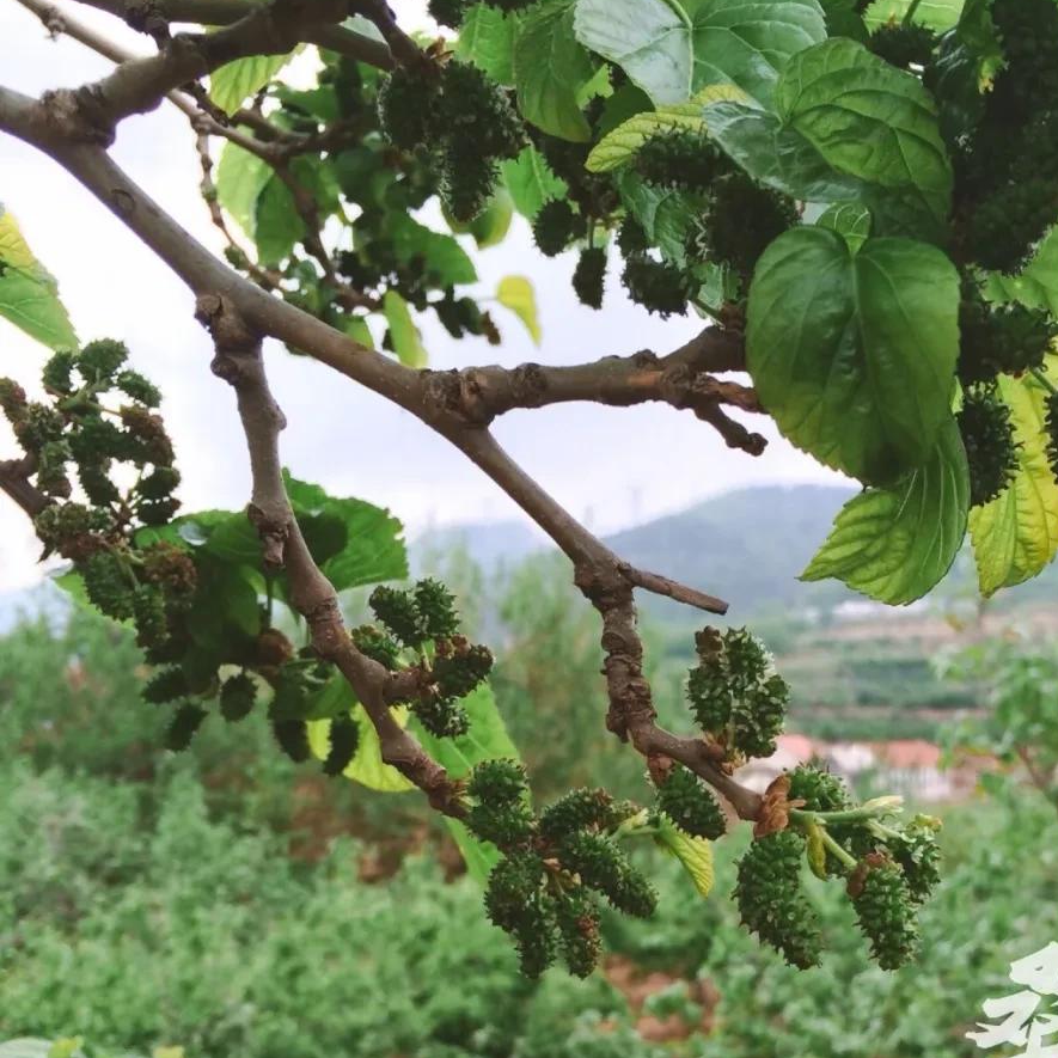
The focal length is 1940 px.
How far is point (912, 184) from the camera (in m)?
0.30
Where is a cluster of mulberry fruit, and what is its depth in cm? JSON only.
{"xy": [1037, 128], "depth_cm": 29.2}
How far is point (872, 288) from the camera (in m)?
0.29
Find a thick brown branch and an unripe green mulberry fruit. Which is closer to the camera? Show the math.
Thick brown branch: pixel (299, 558), depth ≈ 36.5 cm
Unripe green mulberry fruit: pixel (778, 897), depth ≈ 31.0 cm
Depths: 31.0 < 36.5
Closer to the camera: unripe green mulberry fruit
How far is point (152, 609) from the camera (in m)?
0.40
